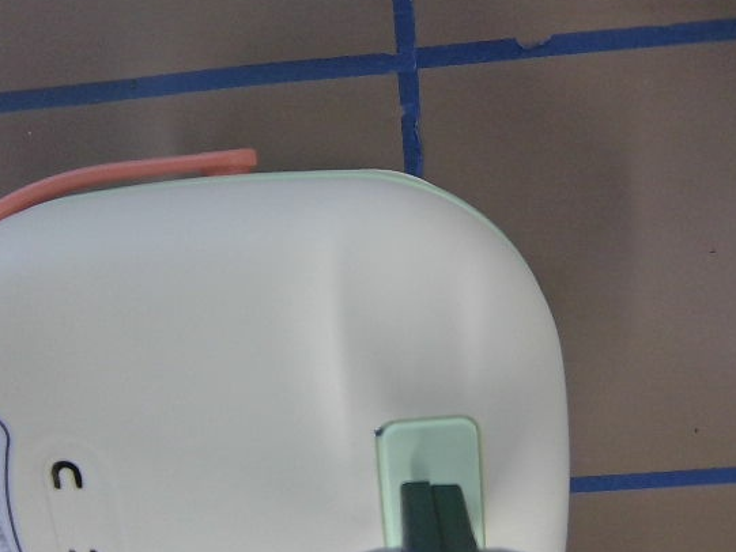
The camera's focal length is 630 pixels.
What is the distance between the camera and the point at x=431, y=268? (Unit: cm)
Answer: ~15.6 cm.
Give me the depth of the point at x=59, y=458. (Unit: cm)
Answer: ~16.3 cm.
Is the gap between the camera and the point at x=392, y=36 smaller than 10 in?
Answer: No.
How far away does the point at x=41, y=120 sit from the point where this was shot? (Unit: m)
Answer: ~0.333 m.
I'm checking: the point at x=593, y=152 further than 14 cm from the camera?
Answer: Yes.
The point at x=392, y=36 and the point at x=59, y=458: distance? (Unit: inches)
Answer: ~9.5 in.
